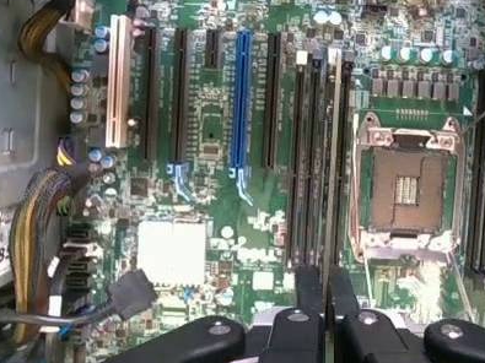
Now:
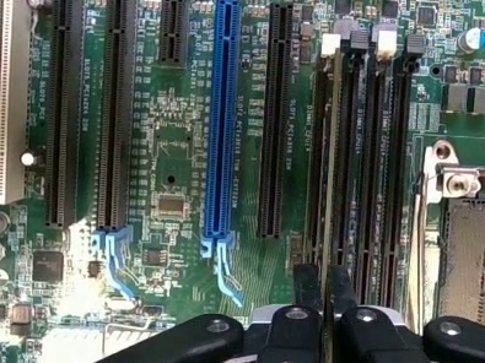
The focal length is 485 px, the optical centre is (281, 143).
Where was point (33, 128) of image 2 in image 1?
[131, 105]
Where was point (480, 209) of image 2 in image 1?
[393, 153]
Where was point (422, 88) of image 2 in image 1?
[359, 82]
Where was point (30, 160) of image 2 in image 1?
[132, 123]
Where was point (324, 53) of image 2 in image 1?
[298, 62]
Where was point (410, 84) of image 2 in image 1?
[350, 79]
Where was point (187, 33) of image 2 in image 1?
[220, 50]
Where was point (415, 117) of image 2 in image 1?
[354, 98]
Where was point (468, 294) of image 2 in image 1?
[387, 204]
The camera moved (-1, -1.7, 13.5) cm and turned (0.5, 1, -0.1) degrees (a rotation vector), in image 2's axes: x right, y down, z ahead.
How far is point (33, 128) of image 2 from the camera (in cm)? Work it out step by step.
Same point in image 1: (131, 105)
Lens distortion: small
With the camera's turn undone = (131, 105) rotated by (-0.5, -1, 0.1) degrees = (122, 109)
Shift in x = 122 − 33 = 89 px
Pixels from centre = 122 − 281 = -159 px
Depth = (focal length × move right − pixels from centre × move ahead) ÷ shift = (485 × (-1) − (-159) × 13.5) ÷ 89 = (-485 − (-2146.5)) ÷ 89 = 1661.5 ÷ 89 = 18.7 cm
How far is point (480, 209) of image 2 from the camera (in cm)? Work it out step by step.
Same point in image 1: (393, 153)
Lens distortion: small
With the camera's turn undone = (393, 153) rotated by (-0.5, -1, 0.1) degrees = (384, 157)
Shift in x = 384 − 480 = -96 px
Pixels from centre = 384 − 281 = 103 px
Depth = (focal length × move right − pixels from centre × move ahead) ÷ shift = (485 × (-1) − 103 × 13.5) ÷ (-96) = (-485 − 1390.5) ÷ (-96) = -1875.5 ÷ (-96) = 19.5 cm
